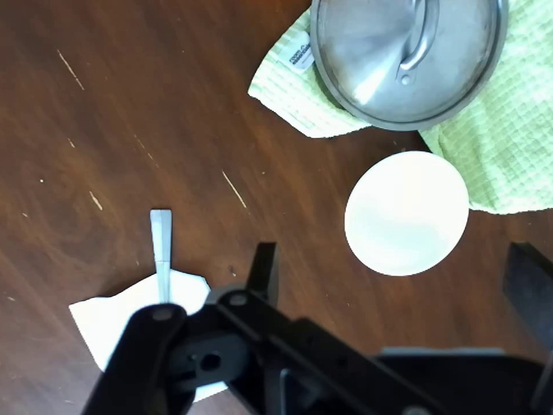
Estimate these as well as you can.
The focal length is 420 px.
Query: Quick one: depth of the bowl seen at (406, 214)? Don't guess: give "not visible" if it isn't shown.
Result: Approximately 46 centimeters
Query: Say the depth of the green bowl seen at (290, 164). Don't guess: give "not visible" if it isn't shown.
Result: not visible
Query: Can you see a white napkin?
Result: Yep
